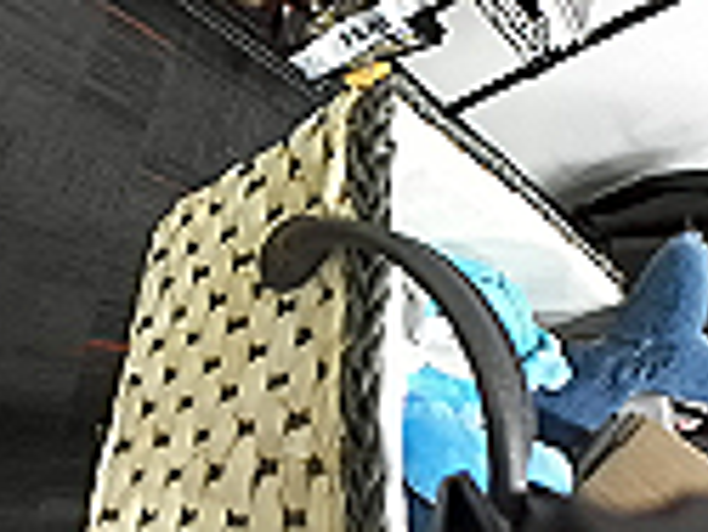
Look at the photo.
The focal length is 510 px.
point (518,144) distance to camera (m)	1.740
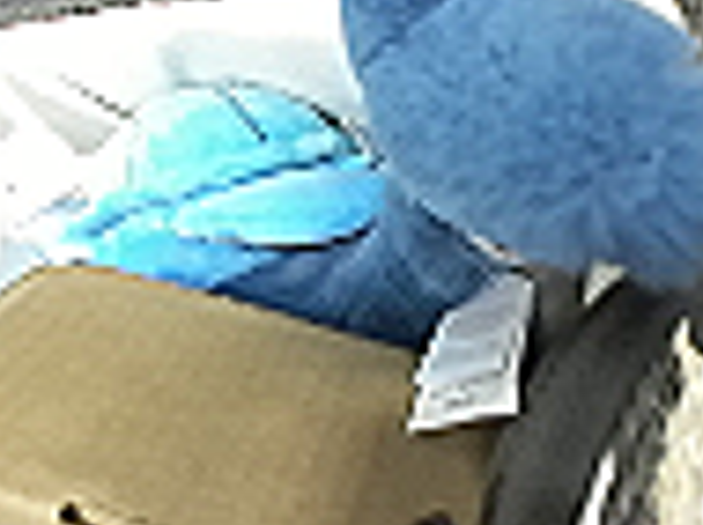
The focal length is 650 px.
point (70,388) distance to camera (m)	0.171
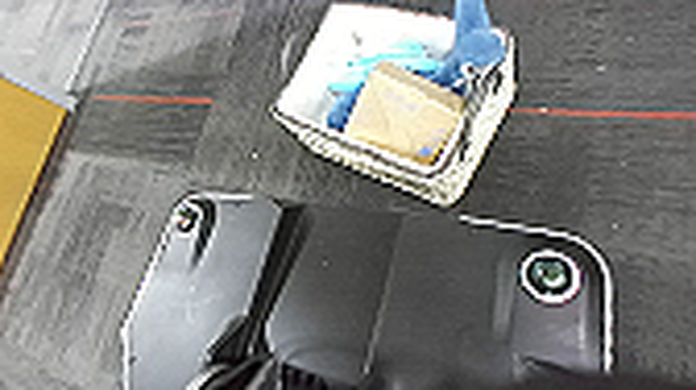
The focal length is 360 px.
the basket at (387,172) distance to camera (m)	0.669
